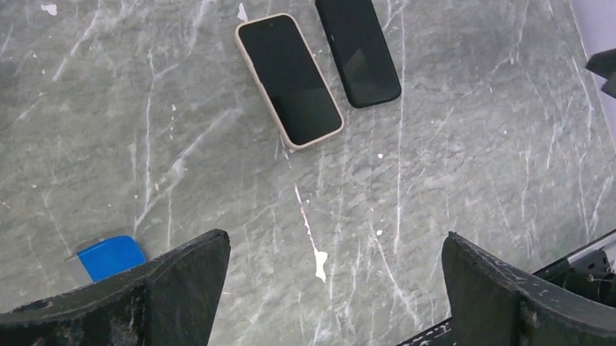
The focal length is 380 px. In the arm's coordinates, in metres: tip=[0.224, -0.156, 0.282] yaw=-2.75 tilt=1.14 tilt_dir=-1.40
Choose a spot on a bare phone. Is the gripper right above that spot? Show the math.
Bare phone: pixel (358, 33)
Going straight down, the gripper lands at: (228, 256)
Error right in the picture: about 0.133 m
Error up in the picture: about 0.280 m
Picture right, in the arm's axes = (cos(yaw), sin(yaw)) = (cos(-2.75), sin(-2.75)) = (-0.924, -0.382)
Picture up, in the arm's axes = (-sin(yaw), cos(yaw)) = (0.382, -0.924)
Move = error right * picture right + error up * picture up = 0.133 * (-0.924, -0.382) + 0.280 * (0.382, -0.924) = (-0.016, -0.310) m
New position = tip + move = (0.224, -0.156) + (-0.016, -0.310) = (0.208, -0.466) m
Distance to move = sqrt((-0.016)^2 + (-0.310)^2) = 0.310 m
Lined up (within 0.02 m)? 0.310 >= 0.02, so no
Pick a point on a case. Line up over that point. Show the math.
Case: pixel (317, 140)
Going straight down, the gripper lands at: (228, 256)
Error right in the picture: about 0.086 m
Error up in the picture: about 0.132 m
Picture right, in the arm's axes = (cos(yaw), sin(yaw)) = (cos(-2.75), sin(-2.75)) = (-0.924, -0.382)
Picture up, in the arm's axes = (-sin(yaw), cos(yaw)) = (0.382, -0.924)
Move = error right * picture right + error up * picture up = 0.086 * (-0.924, -0.382) + 0.132 * (0.382, -0.924) = (-0.029, -0.155) m
New position = tip + move = (0.224, -0.156) + (-0.029, -0.155) = (0.195, -0.311) m
Distance to move = sqrt((-0.029)^2 + (-0.155)^2) = 0.158 m
Lined up to begin with (within 0.02 m)? 0.158 >= 0.02, so no
